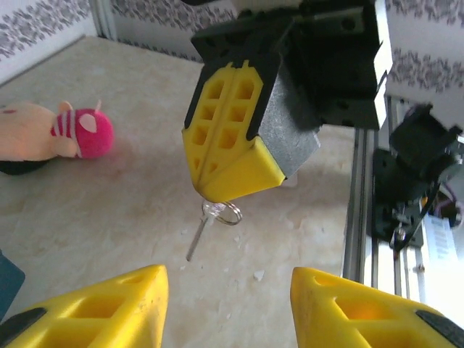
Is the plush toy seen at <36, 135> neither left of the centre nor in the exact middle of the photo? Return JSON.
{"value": "no"}
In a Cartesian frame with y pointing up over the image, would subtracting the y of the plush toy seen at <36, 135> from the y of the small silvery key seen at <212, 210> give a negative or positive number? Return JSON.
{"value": "negative"}
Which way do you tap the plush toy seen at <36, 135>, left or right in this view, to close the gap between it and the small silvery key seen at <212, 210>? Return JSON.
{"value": "right"}
